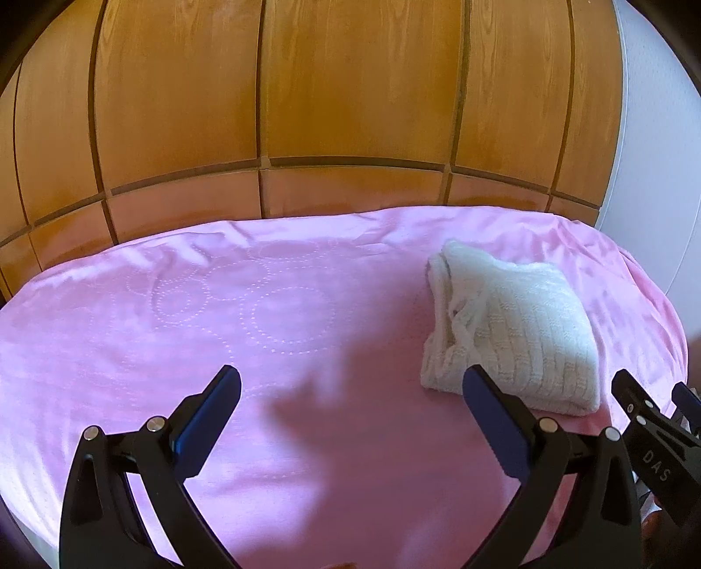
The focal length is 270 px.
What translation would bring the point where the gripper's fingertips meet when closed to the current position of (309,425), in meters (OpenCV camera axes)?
(-0.036, 0.076, 0.082)

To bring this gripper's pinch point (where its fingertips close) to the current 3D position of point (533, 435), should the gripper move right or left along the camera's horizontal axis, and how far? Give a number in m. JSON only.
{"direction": "right", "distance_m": 0.054}

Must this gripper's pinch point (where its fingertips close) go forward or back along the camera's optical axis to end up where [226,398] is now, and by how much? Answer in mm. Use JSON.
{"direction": "back", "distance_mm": 39}

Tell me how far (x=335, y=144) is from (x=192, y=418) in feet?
1.638

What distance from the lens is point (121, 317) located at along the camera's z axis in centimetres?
29.0

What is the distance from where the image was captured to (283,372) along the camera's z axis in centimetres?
25.4

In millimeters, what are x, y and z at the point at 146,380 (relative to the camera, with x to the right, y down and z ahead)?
(-226, 93, 226)

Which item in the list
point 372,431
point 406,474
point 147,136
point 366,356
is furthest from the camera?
point 147,136

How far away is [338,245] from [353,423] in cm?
30.9

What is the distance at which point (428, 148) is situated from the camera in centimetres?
47.6

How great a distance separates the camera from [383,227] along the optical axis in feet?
1.642

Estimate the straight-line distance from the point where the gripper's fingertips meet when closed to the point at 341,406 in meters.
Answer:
0.118

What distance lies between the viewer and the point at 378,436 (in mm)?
209

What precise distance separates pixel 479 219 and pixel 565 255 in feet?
0.769

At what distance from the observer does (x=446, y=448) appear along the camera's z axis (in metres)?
0.198

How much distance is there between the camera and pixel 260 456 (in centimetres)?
18.5

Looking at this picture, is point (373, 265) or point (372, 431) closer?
point (372, 431)

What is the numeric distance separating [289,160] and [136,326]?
38.5 cm

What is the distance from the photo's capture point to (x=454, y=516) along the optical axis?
0.488ft

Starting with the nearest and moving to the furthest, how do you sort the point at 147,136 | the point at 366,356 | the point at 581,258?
the point at 366,356
the point at 147,136
the point at 581,258

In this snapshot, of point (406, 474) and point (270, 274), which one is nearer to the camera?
point (406, 474)

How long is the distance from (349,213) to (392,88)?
0.901ft

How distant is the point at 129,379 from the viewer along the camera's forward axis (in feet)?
0.723

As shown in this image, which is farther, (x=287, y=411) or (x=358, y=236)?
(x=358, y=236)

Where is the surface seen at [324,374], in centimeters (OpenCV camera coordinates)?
(-2.6, 7.6, 25.7)

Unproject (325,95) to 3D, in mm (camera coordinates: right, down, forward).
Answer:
(-48, -359, 388)

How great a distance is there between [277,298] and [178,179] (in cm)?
35.7
